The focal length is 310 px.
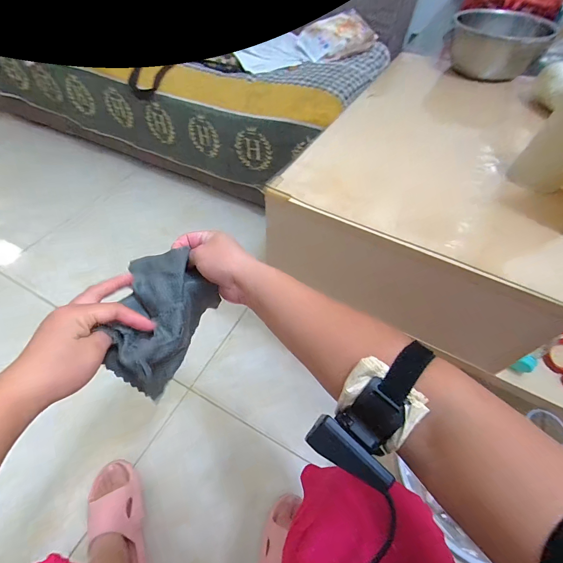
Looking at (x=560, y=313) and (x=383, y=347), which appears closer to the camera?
(x=383, y=347)

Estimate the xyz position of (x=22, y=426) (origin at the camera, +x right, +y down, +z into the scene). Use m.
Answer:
(-0.186, 0.104, 0.210)

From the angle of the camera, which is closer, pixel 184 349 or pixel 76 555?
pixel 184 349

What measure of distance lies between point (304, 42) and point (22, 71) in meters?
1.17

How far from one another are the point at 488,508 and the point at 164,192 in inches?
54.55

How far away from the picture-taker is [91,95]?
3.965 ft

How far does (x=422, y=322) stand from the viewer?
0.51 meters

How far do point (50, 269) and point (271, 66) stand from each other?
1.04 m

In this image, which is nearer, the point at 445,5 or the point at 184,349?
the point at 184,349

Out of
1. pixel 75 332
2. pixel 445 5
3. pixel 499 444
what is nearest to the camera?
pixel 499 444

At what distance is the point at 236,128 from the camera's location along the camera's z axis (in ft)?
3.17

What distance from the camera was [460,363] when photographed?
53.3 centimetres

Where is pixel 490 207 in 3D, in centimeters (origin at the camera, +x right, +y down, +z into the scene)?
(34.7, -12.1, 53.5)

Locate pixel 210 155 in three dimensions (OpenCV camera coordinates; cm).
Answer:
(-25.7, -44.4, 109.9)

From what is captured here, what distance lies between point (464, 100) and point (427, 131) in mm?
194

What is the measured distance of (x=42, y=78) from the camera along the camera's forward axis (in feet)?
4.02

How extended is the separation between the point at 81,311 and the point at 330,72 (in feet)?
3.59

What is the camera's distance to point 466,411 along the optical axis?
21.9 cm

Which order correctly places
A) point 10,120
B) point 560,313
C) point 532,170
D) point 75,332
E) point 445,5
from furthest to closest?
1. point 10,120
2. point 445,5
3. point 532,170
4. point 560,313
5. point 75,332

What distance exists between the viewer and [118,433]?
722 millimetres

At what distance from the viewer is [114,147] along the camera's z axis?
144.8cm

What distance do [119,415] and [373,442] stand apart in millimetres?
718

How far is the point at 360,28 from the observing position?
43.16 inches
